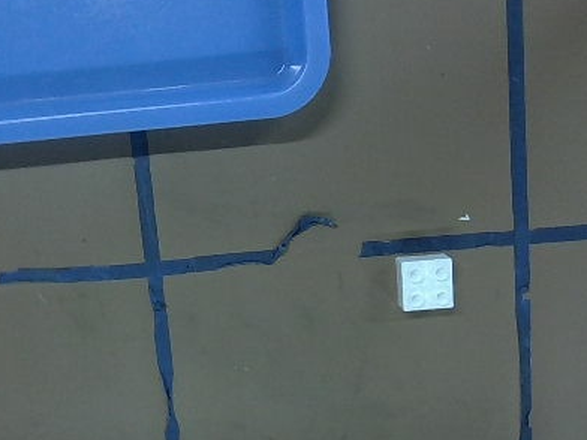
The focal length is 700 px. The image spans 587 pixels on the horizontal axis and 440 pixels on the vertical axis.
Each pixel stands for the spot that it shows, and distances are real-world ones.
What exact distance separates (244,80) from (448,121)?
0.130m

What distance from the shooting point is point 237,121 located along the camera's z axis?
0.438 metres

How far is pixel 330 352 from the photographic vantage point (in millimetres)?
456

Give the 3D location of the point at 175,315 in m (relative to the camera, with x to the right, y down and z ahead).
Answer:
(-0.077, 0.062, 0.449)

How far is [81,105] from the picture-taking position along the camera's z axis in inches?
16.45

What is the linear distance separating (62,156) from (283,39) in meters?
0.155

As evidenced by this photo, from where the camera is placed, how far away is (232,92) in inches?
16.61

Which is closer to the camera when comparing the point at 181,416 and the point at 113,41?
the point at 113,41

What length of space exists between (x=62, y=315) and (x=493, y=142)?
11.69 inches

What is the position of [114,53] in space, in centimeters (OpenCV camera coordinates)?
(-10.9, -10.2, 42.9)

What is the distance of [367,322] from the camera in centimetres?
45.5

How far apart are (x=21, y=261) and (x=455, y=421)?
30.5 centimetres

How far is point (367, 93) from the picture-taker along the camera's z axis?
0.440 metres

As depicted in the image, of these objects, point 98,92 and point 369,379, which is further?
point 369,379

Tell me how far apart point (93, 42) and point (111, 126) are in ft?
0.198

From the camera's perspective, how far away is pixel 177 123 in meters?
0.407

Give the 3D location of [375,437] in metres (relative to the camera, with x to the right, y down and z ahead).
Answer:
(0.055, 0.147, 0.464)

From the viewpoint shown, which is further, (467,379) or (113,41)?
(467,379)

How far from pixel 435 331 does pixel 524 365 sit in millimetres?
65

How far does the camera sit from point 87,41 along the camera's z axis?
42.8 cm

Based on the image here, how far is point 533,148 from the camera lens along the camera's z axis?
0.448 metres
